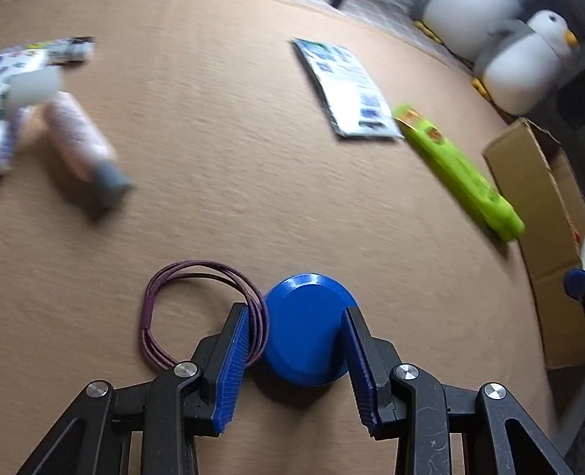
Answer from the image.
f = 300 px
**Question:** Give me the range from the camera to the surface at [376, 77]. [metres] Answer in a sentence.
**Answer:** The depth of the surface at [376, 77] is 0.243m.

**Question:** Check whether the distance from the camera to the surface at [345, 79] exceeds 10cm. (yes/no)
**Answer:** yes

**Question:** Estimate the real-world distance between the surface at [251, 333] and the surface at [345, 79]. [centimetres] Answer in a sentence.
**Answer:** Between the surface at [251, 333] and the surface at [345, 79], the distance is 19.4cm.

